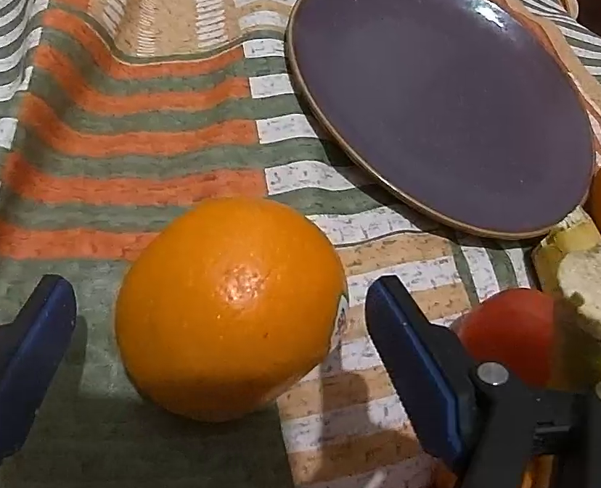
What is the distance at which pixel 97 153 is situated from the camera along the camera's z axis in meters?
0.168

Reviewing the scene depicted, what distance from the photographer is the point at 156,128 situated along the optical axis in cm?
18.1

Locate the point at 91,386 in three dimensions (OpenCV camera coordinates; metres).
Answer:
(-0.063, 0.048, 0.125)

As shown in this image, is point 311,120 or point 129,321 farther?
point 311,120

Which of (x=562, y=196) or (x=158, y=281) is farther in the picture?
(x=562, y=196)

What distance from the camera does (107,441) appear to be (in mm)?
118

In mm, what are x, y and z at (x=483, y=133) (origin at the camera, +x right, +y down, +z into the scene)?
(100, -55, 222)

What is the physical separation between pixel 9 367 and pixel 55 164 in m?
0.113

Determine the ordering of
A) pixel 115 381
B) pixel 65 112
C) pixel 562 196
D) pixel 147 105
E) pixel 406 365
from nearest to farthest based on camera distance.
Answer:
pixel 406 365, pixel 115 381, pixel 65 112, pixel 147 105, pixel 562 196

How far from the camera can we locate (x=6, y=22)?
19.4cm

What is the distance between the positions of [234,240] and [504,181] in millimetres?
165

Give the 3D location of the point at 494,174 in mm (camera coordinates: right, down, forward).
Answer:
(100, -31, 211)

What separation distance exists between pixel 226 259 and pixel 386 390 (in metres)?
0.085

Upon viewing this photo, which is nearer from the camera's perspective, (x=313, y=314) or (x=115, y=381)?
(x=313, y=314)

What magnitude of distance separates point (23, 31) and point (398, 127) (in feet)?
0.616

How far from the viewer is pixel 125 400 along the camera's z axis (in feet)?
0.414

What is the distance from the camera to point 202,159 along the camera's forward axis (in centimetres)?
17.8

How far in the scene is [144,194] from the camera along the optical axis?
165mm

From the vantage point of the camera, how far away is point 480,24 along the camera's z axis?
0.258 metres

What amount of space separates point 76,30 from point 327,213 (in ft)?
0.439

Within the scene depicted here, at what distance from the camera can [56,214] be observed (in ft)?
0.488

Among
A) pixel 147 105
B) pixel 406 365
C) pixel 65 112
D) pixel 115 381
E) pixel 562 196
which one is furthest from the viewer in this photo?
pixel 562 196

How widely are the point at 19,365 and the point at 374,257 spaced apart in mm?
132
